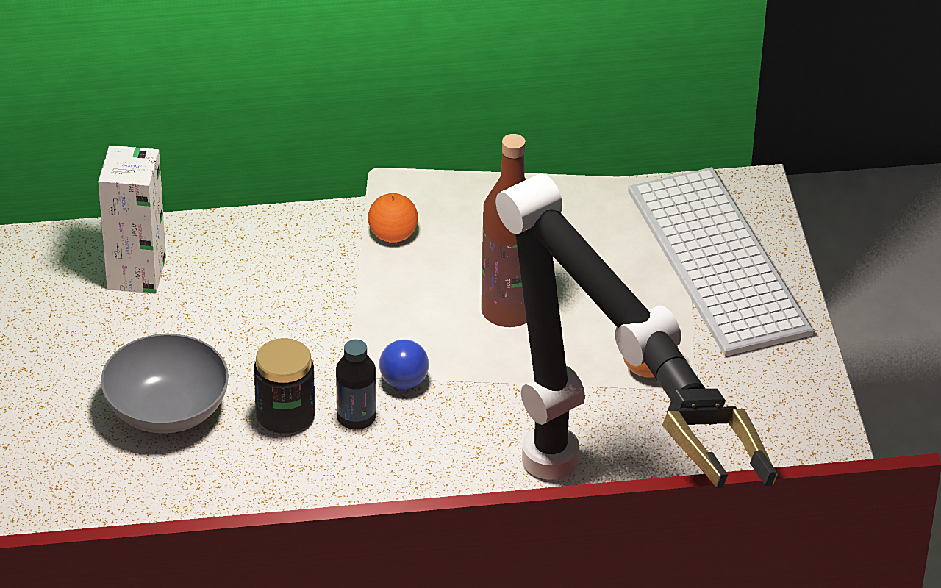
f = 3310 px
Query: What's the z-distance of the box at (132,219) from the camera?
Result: 4.46 metres
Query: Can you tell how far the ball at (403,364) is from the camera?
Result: 4.38 metres
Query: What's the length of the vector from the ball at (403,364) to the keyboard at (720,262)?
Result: 0.50 metres
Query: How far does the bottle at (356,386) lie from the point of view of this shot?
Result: 4.31 metres
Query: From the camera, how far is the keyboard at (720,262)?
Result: 4.59 metres
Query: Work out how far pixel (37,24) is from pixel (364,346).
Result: 0.76 metres
